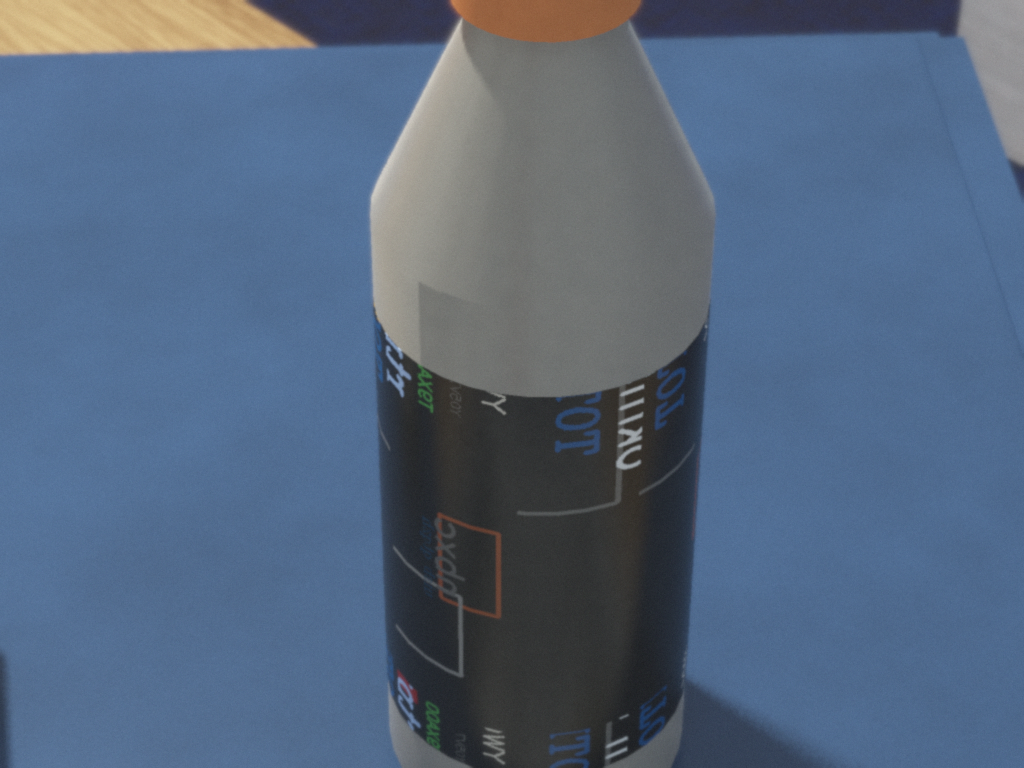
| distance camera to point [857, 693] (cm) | 50 |
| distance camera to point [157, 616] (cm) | 52 |
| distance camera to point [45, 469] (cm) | 55 |
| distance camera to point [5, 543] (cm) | 54 |
